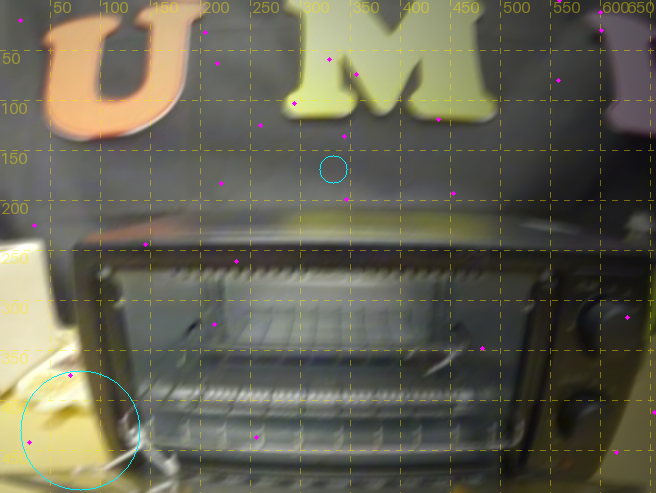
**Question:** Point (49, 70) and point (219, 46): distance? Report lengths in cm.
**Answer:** 37.2 cm

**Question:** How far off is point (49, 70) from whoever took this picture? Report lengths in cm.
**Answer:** 80.7 cm

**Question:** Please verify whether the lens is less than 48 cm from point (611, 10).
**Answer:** no

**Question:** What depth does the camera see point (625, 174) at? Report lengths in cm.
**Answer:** 80.2 cm

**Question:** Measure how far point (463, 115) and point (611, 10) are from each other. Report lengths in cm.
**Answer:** 50.6 cm

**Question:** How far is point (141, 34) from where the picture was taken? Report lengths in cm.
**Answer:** 81.8 cm

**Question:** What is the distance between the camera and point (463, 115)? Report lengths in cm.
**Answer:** 81.8 cm

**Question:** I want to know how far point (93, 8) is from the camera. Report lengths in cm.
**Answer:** 81.0 cm

